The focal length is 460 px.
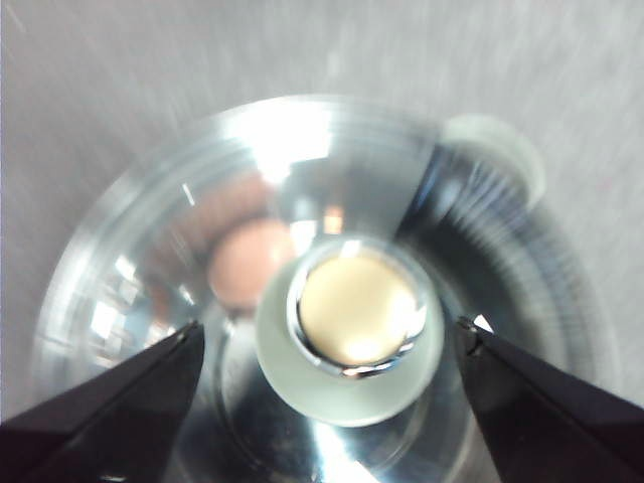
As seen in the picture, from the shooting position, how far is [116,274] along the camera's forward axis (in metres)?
0.212

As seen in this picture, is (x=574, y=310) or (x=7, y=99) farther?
(x=7, y=99)

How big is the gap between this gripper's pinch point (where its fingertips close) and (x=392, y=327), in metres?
0.026

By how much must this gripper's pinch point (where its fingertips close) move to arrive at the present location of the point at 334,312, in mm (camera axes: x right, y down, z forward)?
(2, -4, 17)

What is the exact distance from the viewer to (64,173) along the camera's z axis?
37.5cm

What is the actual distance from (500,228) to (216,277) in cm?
16.4

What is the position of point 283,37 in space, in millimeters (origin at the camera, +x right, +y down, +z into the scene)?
(-45, -199, 447)

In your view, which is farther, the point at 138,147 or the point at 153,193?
the point at 138,147

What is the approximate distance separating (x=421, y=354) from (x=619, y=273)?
0.963ft

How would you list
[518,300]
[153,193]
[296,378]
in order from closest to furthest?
[296,378] < [153,193] < [518,300]

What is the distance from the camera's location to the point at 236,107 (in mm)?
411

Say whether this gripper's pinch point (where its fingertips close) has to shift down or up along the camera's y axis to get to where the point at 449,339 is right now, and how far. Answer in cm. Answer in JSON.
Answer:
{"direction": "down", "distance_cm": 3.7}

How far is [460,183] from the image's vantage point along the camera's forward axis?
246mm

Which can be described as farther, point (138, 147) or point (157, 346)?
point (138, 147)

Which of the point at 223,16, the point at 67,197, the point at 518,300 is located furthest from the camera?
the point at 223,16

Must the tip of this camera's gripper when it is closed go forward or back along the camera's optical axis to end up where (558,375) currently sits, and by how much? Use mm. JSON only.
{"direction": "back", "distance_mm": 37}

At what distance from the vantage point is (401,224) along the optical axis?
27.6 cm

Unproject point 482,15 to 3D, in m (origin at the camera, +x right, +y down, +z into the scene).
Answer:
(0.159, -0.236, 0.478)

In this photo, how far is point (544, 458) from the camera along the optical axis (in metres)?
0.090

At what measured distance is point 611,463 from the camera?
71mm

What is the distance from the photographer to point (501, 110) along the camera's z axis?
1.424 feet

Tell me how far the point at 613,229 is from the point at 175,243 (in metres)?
0.359

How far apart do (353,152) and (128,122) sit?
9.57 inches

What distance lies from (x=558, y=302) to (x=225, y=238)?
17.9 centimetres

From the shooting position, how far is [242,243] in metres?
0.272

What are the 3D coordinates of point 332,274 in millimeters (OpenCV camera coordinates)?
(1, 11, 154)

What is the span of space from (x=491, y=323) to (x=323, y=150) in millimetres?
140
